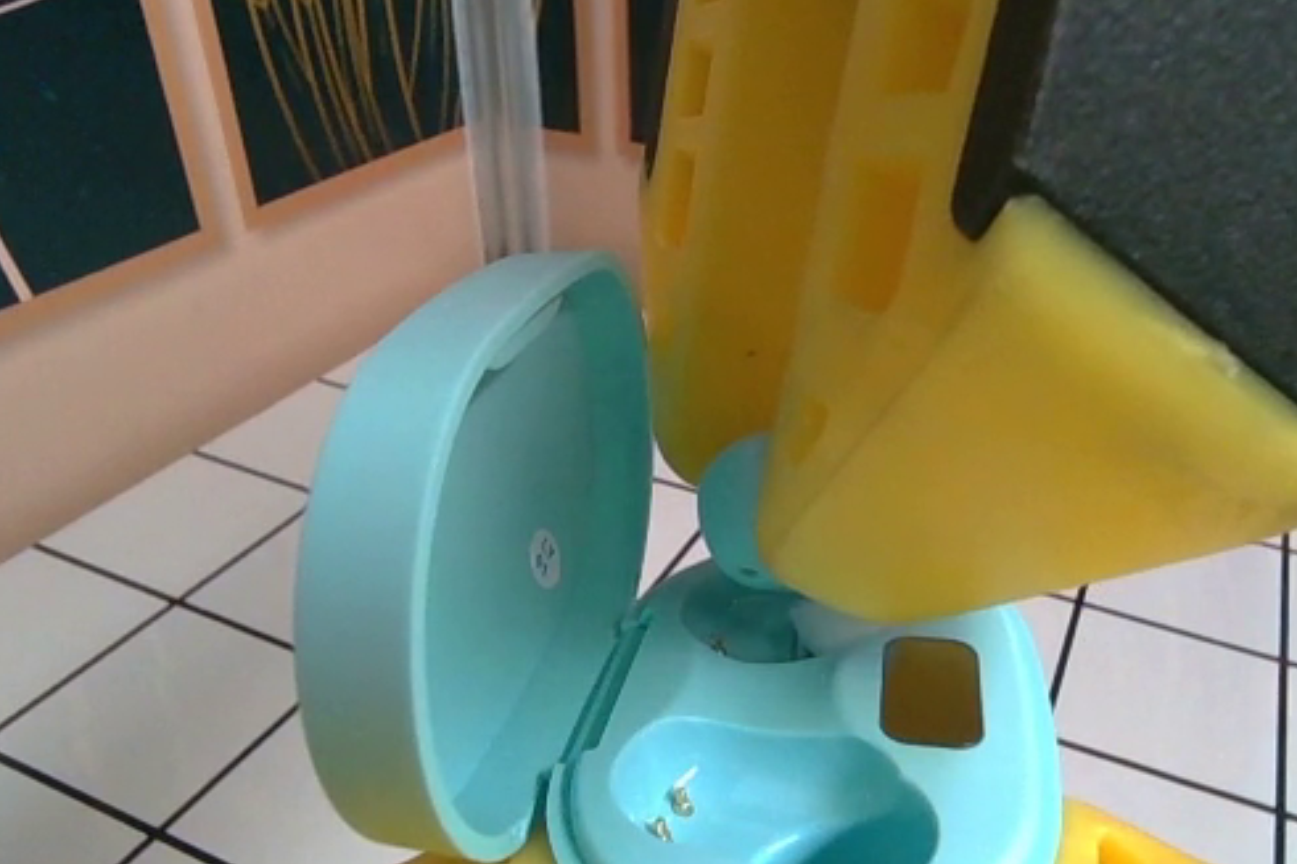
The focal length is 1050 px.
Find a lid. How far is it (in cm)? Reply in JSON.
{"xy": [476, 516], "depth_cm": 8.6}
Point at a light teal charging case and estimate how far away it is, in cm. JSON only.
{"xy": [799, 801], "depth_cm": 8.3}
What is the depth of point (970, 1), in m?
0.062
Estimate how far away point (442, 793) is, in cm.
6.5
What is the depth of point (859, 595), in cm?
8.4
